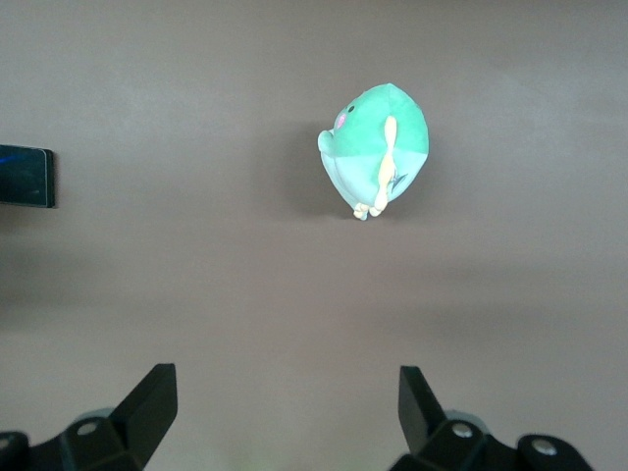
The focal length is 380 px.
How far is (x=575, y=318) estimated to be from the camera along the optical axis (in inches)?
23.69

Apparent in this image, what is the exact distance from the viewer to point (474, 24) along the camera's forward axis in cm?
52.6

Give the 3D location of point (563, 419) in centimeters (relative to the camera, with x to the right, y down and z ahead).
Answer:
(41.6, 30.7, 63.3)

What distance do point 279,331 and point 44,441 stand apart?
0.44 m

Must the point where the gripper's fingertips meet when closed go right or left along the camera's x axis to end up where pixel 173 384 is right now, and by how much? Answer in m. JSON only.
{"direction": "left", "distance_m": 0.049}

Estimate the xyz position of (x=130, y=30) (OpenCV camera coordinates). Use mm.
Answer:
(-259, -287, 524)

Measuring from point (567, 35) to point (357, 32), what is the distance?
296 mm

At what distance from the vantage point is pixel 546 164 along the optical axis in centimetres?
56.0

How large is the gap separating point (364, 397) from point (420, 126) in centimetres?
44.8

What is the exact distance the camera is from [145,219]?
0.57m

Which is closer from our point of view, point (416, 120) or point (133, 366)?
point (416, 120)

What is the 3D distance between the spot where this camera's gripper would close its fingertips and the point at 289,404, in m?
0.51

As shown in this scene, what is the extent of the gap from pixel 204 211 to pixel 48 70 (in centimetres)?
29.2

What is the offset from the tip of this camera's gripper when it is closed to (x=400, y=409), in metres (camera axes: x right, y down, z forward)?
(0.044, 0.008, -0.016)

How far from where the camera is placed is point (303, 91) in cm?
54.0

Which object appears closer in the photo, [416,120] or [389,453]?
[416,120]

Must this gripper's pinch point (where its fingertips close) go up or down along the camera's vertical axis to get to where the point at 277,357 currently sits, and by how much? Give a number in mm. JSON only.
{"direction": "down", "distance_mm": 135}

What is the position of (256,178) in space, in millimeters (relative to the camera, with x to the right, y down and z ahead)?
(-88, -87, 561)

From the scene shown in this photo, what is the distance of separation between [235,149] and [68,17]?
0.29 meters

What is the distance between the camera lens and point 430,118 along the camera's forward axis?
0.55 m

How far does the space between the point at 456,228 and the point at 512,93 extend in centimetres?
20.8

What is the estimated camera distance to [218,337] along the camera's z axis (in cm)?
60.4

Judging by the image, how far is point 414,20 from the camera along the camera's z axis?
524 millimetres

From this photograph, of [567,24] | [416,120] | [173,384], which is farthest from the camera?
[567,24]

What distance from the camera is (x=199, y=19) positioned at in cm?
52.2

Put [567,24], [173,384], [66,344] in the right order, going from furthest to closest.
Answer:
1. [66,344]
2. [567,24]
3. [173,384]

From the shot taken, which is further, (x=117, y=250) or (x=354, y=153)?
(x=117, y=250)
